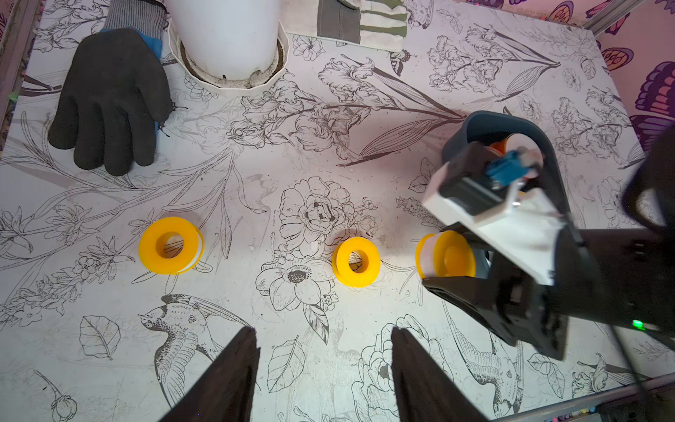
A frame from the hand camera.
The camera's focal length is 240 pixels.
In the wrist camera frame, the gripper points at the glove at (109, 99) by going up.
The left/right displacement of the loose roll at (355, 261) relative to the tool tip is 3.9 cm right.
In the pointing direction, the distance still to close between the jaws and the loose roll at (355, 261) is 19.2 cm.
Seen from the camera, the glove at (109, 99) lies at a depth of 28.1 cm.
Relative to the end effector, the glove at (109, 99) falls on the left.
